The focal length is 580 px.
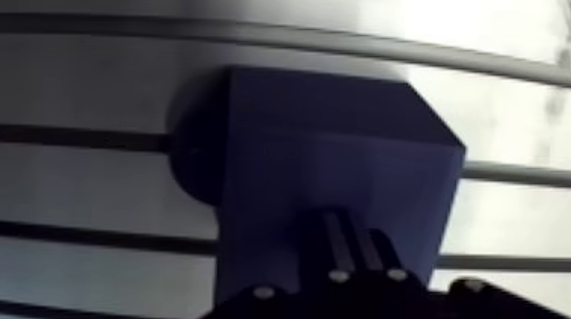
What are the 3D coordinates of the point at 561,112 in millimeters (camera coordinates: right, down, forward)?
(129, -23, 249)

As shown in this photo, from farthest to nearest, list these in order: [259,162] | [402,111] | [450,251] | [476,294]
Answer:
[450,251], [402,111], [259,162], [476,294]

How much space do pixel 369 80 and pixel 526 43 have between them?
0.074m

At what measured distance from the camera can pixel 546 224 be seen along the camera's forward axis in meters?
0.274

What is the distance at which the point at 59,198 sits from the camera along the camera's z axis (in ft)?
0.817

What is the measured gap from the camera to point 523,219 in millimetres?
271

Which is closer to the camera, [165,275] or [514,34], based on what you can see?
[514,34]

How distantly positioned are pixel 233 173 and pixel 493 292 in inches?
3.22

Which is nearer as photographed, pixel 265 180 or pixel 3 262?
pixel 265 180

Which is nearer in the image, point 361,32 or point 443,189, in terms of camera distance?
point 443,189

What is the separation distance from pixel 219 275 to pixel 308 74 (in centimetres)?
8.8

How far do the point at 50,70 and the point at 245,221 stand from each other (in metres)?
0.112

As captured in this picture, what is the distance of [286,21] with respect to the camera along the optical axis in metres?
0.224

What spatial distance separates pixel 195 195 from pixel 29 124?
7.9cm

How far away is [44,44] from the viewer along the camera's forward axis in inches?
8.65

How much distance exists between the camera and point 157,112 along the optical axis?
9.26 inches

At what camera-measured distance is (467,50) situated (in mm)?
235

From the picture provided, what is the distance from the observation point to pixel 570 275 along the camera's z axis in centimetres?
29.0

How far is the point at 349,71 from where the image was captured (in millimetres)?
235

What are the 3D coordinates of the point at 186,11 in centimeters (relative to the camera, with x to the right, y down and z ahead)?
(-3.8, -5.8, 21.9)

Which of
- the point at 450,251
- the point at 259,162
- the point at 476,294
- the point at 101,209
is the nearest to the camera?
the point at 476,294

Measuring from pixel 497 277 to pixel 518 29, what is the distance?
0.422 ft

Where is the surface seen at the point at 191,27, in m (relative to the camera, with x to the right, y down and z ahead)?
(-0.038, -0.053, 0.228)
